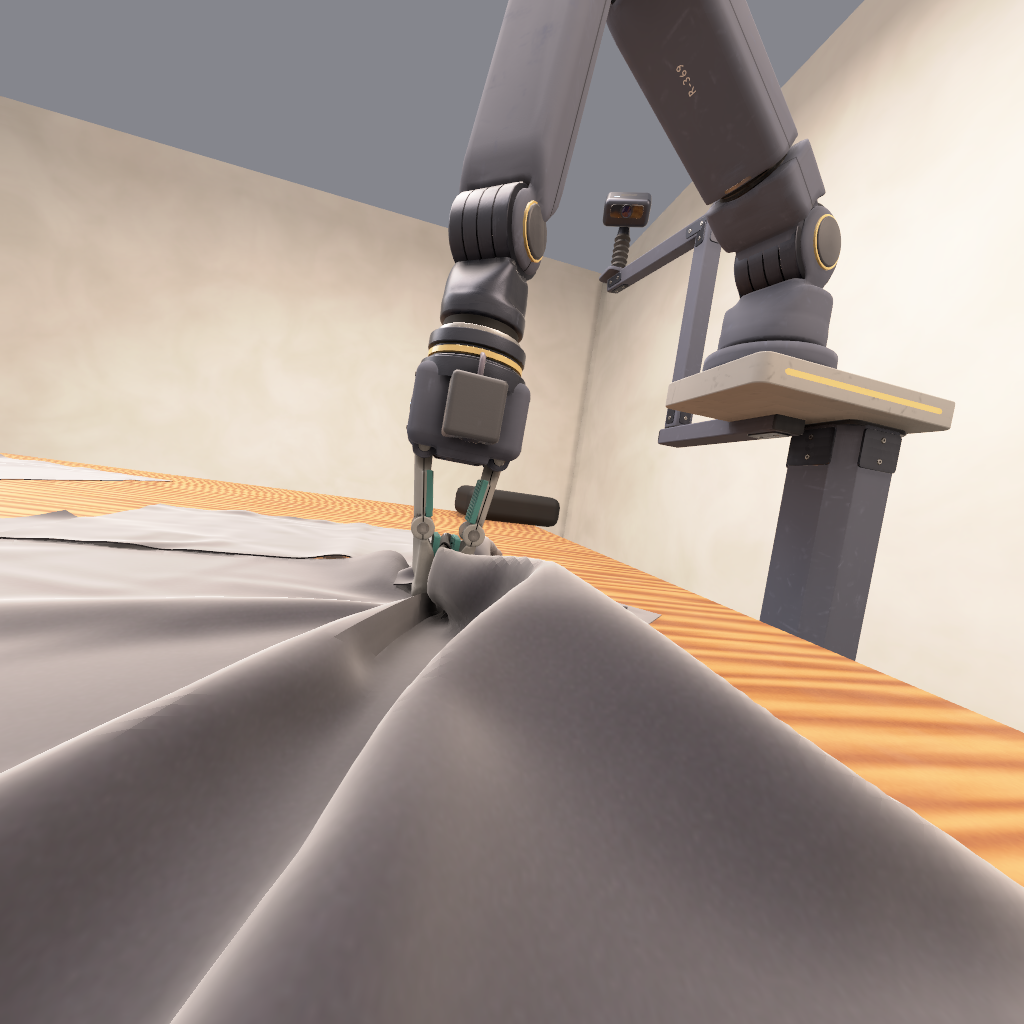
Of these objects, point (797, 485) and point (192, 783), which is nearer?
point (192, 783)

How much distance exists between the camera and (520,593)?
0.154 m

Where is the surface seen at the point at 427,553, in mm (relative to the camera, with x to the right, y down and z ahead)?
(-54, 26, 261)

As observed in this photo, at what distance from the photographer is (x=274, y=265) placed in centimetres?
246.8

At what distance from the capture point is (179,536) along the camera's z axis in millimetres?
362

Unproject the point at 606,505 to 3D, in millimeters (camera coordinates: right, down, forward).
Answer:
(566, -39, 2453)

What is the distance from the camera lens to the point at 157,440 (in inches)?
94.81

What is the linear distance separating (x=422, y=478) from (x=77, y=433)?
125.52 inches

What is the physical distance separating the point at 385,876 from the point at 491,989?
23mm

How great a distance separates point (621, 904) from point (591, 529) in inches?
101.31

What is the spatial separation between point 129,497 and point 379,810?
707 mm

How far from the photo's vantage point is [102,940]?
68 mm

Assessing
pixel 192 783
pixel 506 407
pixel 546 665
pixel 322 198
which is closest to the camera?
pixel 192 783

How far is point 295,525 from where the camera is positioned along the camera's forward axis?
51.8cm

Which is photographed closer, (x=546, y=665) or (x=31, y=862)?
(x=31, y=862)

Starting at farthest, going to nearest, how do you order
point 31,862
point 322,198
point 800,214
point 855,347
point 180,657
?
point 322,198
point 855,347
point 800,214
point 180,657
point 31,862

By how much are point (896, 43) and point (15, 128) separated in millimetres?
3859

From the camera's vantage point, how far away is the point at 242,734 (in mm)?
107

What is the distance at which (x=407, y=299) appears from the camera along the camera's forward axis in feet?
8.720

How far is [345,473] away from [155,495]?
6.984 ft

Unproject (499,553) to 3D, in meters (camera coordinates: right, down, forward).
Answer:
(-0.013, 0.045, 0.441)

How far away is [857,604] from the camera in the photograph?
477mm
